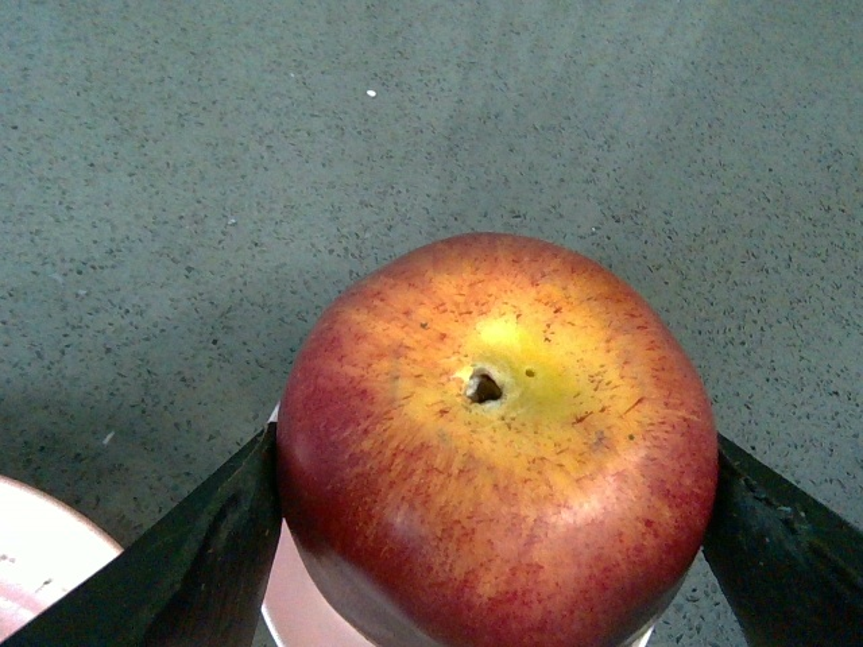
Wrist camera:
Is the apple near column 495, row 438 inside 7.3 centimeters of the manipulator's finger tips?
yes
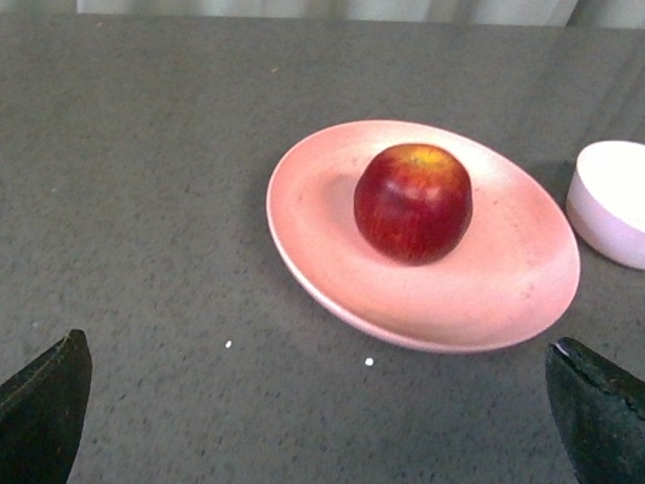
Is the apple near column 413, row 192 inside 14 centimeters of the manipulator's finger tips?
no
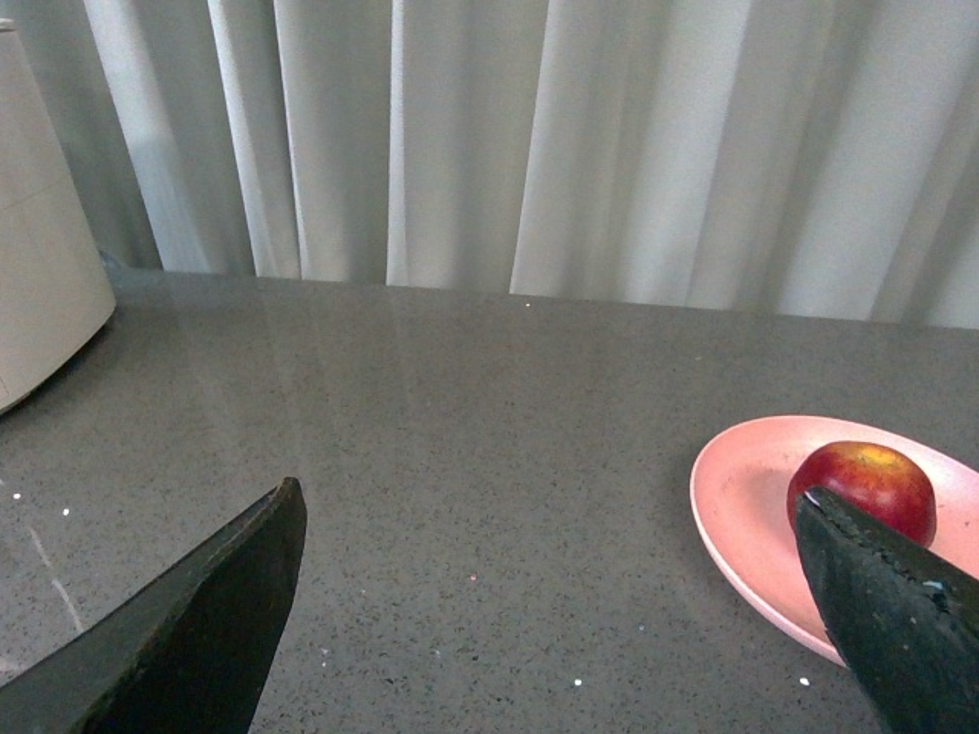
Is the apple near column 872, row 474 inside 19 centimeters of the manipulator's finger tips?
no
